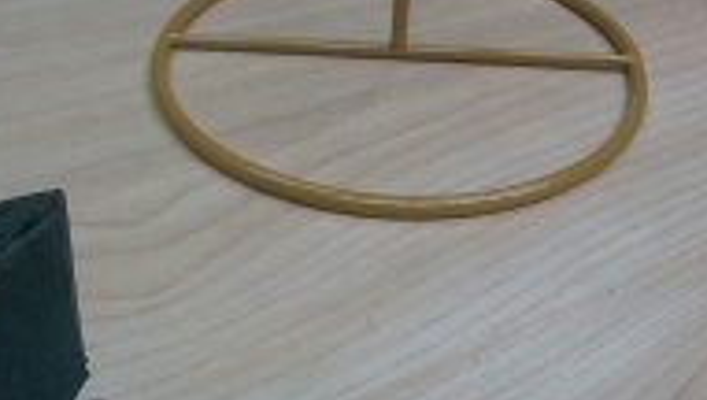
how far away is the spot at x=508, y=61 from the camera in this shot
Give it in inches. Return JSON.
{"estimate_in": 10.5}

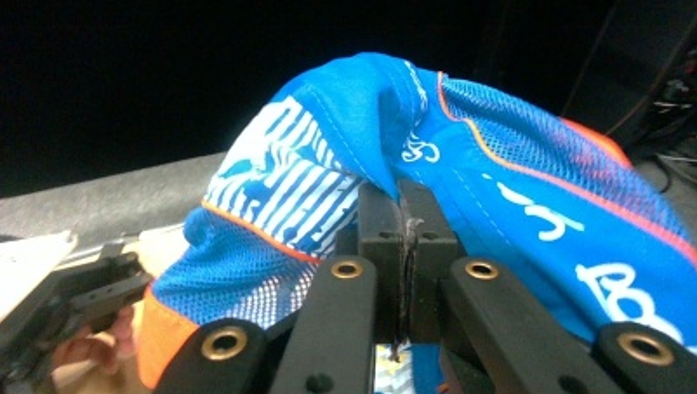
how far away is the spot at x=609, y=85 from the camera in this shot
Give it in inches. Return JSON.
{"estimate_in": 46.3}

